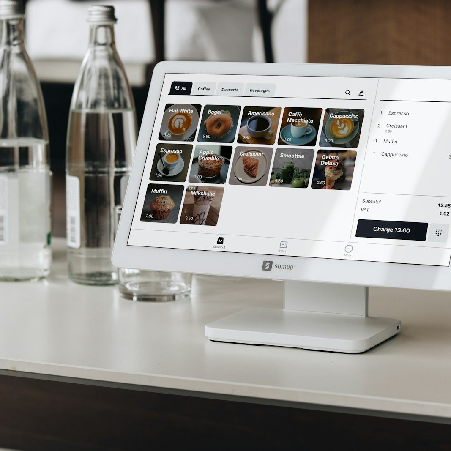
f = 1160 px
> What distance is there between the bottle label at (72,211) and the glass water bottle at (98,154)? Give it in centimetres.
Around 6.5 cm.
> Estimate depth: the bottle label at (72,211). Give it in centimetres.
Around 118.4 cm.
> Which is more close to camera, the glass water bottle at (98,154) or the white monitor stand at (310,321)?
The white monitor stand.
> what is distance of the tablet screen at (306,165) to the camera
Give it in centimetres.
Around 102.2 cm.
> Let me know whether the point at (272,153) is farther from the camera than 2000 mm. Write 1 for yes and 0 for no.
0
